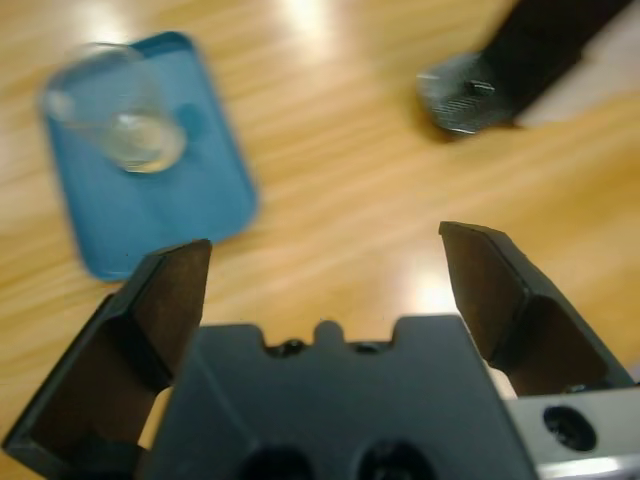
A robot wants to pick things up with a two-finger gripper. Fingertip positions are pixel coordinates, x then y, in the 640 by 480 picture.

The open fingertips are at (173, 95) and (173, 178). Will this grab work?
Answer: No

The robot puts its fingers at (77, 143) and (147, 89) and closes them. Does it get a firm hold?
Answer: Yes

